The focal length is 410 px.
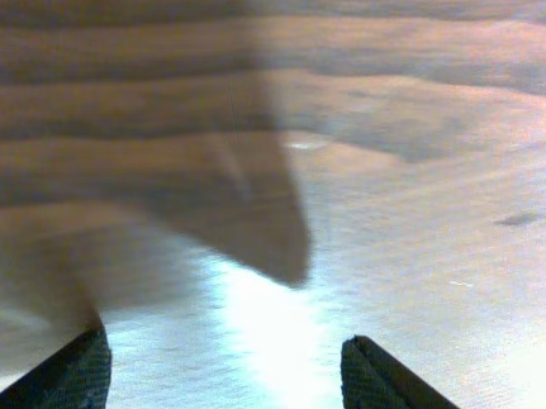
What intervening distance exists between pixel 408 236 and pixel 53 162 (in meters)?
0.090

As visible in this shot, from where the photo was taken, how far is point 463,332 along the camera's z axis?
14.3 cm

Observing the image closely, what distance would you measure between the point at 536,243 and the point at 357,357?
84mm

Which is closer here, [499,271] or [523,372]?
[499,271]

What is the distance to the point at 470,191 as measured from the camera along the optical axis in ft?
0.384

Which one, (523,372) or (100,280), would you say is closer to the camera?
(100,280)

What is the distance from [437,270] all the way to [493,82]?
53 mm

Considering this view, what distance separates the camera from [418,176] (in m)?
0.108

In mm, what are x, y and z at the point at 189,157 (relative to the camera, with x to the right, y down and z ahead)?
(-17, -10, 83)

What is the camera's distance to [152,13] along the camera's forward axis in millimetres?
70

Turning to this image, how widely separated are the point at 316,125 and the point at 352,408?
0.203 ft

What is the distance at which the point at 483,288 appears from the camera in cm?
13.7

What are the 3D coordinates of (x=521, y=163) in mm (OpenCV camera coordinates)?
(67, -11, 120)

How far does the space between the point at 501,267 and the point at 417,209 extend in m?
0.045

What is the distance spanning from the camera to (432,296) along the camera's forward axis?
13.0 centimetres

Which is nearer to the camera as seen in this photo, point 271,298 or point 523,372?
point 271,298

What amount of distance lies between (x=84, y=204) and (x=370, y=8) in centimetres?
7.0

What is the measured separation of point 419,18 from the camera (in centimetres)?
9.0

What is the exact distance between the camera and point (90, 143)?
0.075 metres

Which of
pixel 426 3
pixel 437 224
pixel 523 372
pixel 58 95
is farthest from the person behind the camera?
pixel 523 372

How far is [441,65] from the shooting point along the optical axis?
0.318 feet

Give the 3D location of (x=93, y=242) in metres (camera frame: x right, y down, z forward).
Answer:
(-0.038, 0.008, 0.082)

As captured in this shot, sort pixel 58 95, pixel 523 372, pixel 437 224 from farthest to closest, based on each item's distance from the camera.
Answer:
pixel 523 372
pixel 437 224
pixel 58 95
